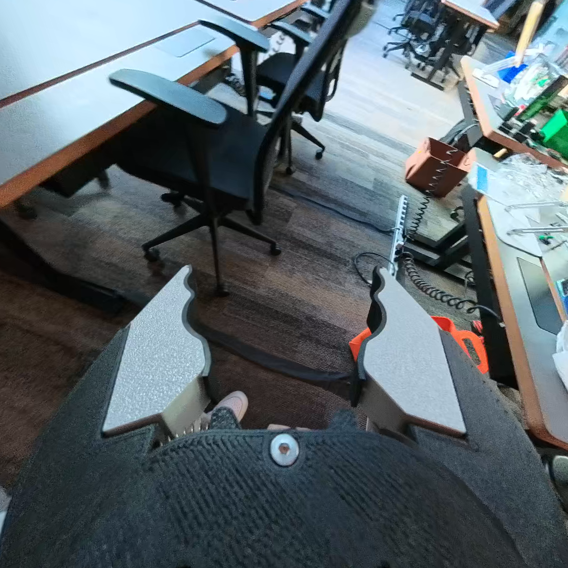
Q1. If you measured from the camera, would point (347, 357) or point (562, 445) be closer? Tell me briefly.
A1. I'd say point (562, 445).

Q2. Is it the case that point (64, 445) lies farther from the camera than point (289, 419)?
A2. No

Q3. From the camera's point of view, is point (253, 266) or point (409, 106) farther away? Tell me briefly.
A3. Point (409, 106) is deeper.

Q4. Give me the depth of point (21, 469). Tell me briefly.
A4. It's about 74.0 cm away.

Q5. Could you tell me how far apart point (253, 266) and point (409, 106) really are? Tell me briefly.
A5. I get 325.0 cm.

